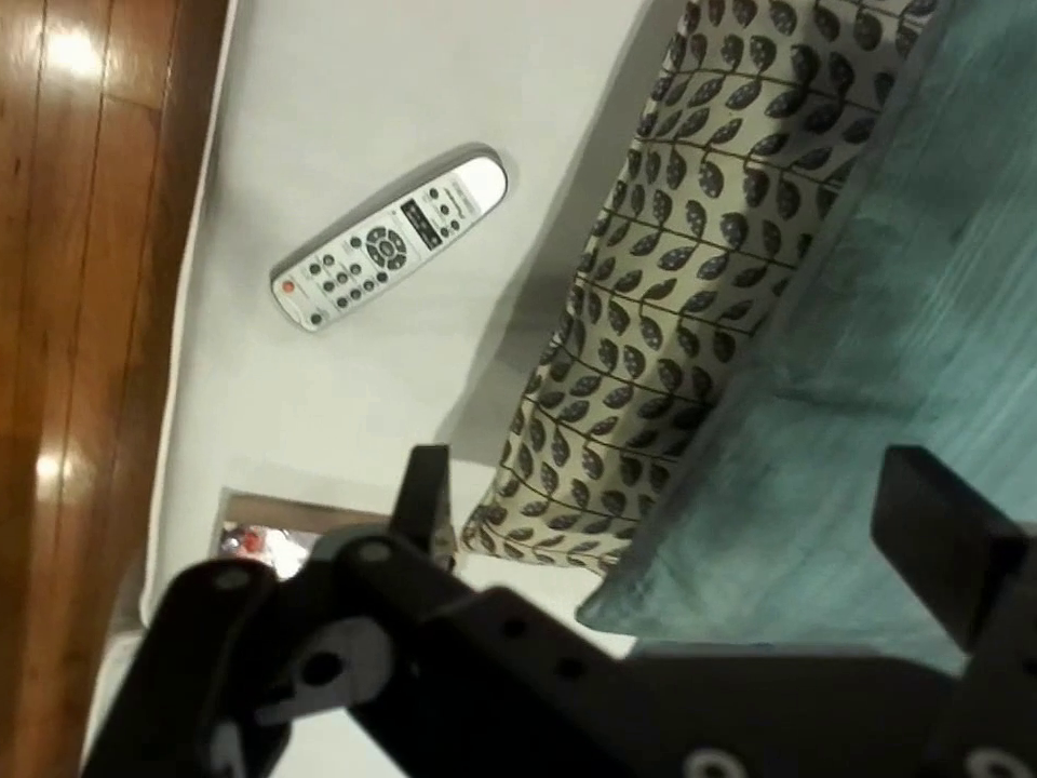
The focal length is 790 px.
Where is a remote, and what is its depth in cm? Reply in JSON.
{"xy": [348, 271], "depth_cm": 52.6}
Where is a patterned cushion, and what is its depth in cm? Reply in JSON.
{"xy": [776, 79], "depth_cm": 40.5}
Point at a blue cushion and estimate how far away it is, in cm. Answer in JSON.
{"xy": [982, 331], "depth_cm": 31.2}
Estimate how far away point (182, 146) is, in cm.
96.0
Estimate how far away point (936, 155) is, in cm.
30.9
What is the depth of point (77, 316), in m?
1.03
